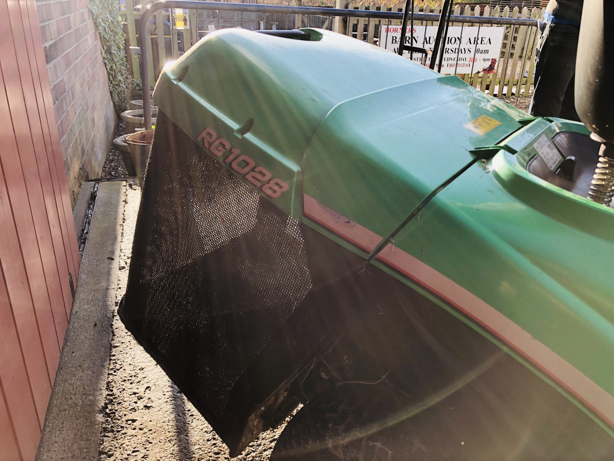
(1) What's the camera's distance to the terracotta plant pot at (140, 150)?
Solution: The camera is 433 centimetres from the terracotta plant pot at (140, 150).
